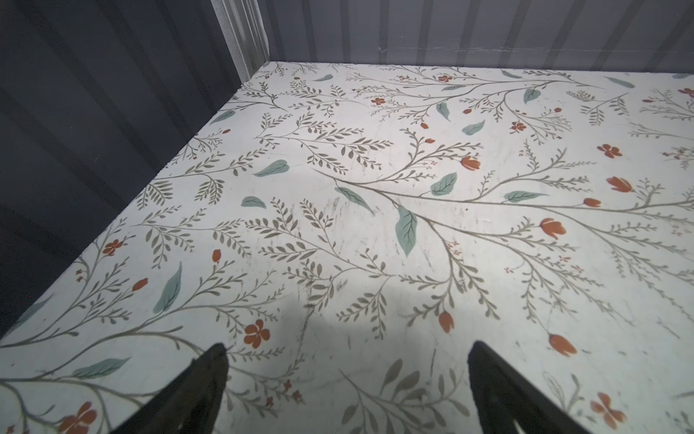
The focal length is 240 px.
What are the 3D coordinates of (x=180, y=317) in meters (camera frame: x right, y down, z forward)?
(-0.102, 0.058, 0.149)

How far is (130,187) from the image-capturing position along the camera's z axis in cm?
26.1

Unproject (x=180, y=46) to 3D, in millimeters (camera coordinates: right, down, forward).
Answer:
(-204, -194, 297)

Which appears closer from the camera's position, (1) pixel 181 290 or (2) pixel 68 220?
(1) pixel 181 290

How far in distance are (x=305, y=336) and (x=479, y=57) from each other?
1.329 ft

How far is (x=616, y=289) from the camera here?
140 mm

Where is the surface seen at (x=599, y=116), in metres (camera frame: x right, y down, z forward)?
(0.243, -0.090, 0.234)

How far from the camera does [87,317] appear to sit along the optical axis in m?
0.15

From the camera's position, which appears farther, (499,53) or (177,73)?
(499,53)

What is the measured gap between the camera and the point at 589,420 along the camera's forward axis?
0.355 ft

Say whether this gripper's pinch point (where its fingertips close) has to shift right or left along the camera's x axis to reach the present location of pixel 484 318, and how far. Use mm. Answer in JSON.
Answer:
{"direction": "right", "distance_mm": 78}

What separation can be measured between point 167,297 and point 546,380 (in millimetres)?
218

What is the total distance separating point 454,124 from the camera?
244 millimetres

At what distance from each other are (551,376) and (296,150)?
23.3cm

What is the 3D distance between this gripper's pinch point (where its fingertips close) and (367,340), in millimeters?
44

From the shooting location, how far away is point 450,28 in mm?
329

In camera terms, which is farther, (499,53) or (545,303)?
(499,53)

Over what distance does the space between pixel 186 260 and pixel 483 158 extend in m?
0.25

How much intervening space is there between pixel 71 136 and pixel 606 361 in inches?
15.83

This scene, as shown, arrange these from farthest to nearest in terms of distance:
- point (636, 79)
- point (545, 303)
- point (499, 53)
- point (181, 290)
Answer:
point (499, 53) > point (636, 79) > point (181, 290) > point (545, 303)

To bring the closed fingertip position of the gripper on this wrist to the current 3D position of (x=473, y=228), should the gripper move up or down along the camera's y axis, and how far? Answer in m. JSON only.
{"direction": "up", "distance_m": 0.043}

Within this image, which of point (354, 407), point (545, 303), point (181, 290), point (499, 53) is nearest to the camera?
point (354, 407)

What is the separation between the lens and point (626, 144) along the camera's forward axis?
21.0 centimetres

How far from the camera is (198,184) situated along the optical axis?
21.9cm

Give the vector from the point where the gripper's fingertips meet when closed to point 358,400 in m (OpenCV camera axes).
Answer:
(0.006, 0.033, 0.024)

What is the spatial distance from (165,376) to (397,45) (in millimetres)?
428

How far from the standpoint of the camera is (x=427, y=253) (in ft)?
0.53
